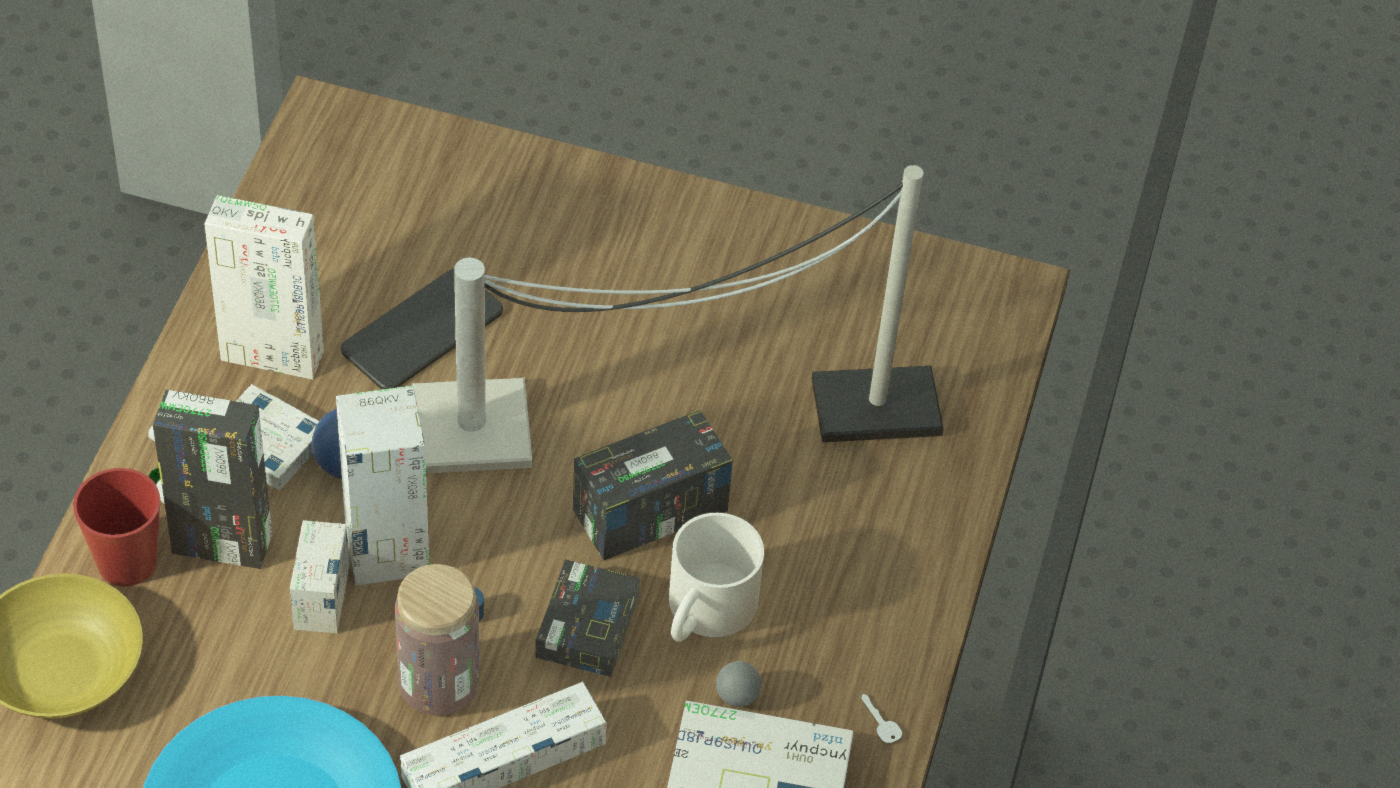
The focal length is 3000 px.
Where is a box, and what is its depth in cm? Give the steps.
Pixel: (651, 484)
Opposite edges: (576, 514), (727, 454)
Size in the image = sqrt((727 - 576)^2 + (514 - 454)^2) = 162 px
Real size: about 15.0 cm
Distance from the camera = focal length * real size / size in the image = 3000 * 15.0 / 162 = 277.8 cm
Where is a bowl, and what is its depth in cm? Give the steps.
Pixel: (65, 645)
Opposite edges: (71, 574), (71, 715)
Size in the image = 715 - 574 = 141 px
Real size: about 12.9 cm
Distance from the camera = focal length * real size / size in the image = 3000 * 12.9 / 141 = 274.5 cm
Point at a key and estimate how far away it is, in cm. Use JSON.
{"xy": [883, 727], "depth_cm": 263.7}
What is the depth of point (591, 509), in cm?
271.4
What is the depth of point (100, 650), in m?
2.64
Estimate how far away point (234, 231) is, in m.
2.70
